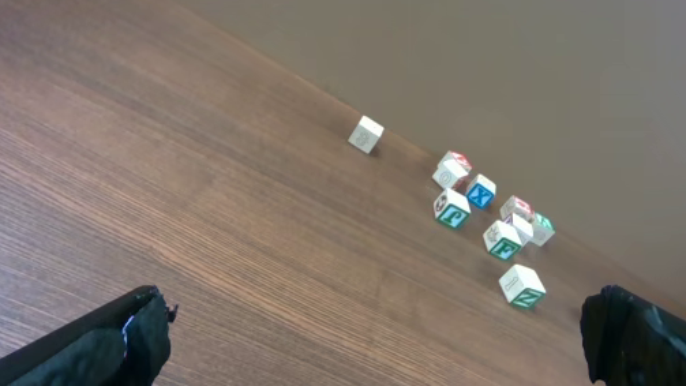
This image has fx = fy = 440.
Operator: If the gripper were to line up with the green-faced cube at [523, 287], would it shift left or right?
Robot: Right, judging by the image.
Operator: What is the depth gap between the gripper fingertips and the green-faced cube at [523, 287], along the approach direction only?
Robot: I'd say 27.4 centimeters.
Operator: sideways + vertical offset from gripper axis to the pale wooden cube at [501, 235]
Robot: Shift 13.6 centimeters right and 23.9 centimeters down.
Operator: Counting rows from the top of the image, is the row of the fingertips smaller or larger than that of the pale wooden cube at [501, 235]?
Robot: The row number is larger for the fingertips.
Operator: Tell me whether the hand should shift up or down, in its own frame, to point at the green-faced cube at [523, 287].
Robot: The gripper should go down.
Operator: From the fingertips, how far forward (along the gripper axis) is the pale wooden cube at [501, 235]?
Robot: 34.7 centimeters.
